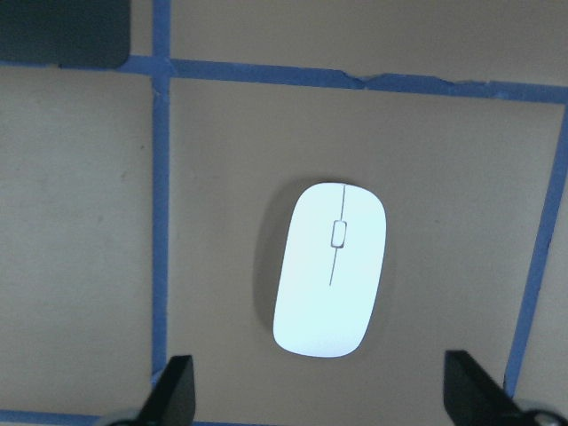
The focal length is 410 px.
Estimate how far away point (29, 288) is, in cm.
26.1
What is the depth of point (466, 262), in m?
0.261
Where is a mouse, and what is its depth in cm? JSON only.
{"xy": [334, 252], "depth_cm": 23.6}
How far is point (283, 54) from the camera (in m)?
0.230
